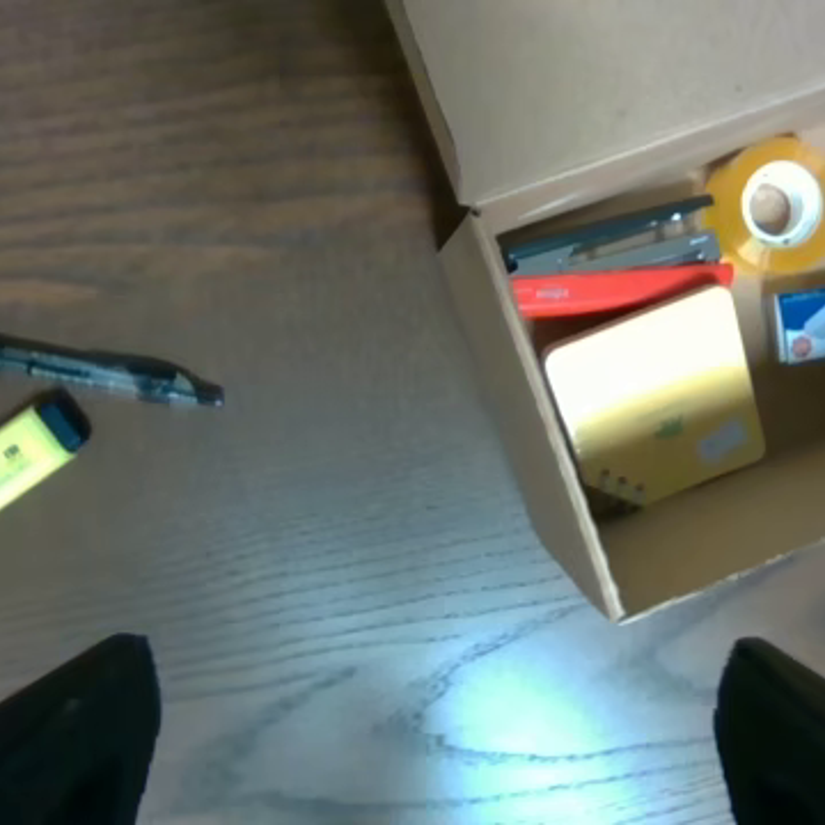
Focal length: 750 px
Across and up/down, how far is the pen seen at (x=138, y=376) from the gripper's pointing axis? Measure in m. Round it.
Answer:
The alignment correction needed for the pen seen at (x=138, y=376) in the end effector's frame is 0.12 meters left and 0.05 meters down.
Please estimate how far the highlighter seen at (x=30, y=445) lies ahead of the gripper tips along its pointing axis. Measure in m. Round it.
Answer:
It's 0.19 meters.
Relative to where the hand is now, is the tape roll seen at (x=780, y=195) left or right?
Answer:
Right!
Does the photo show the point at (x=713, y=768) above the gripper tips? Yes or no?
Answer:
No.
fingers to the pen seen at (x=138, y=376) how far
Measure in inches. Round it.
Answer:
9 inches from the fingertips.
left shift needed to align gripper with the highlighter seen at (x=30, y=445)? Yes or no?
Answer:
yes
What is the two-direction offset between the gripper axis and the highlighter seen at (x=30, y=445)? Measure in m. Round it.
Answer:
The gripper should go 0.16 meters left and 0.07 meters down.
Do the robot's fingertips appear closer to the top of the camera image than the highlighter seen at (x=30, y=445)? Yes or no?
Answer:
No.
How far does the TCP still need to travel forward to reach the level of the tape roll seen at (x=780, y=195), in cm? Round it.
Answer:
Still 25 centimeters.
